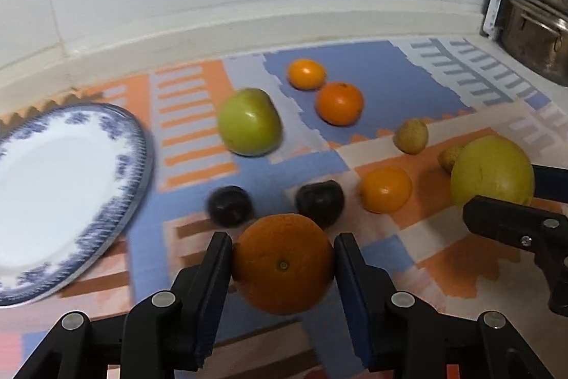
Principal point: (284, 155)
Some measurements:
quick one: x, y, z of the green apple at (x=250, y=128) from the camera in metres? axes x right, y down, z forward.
(-0.022, -0.022, 0.214)

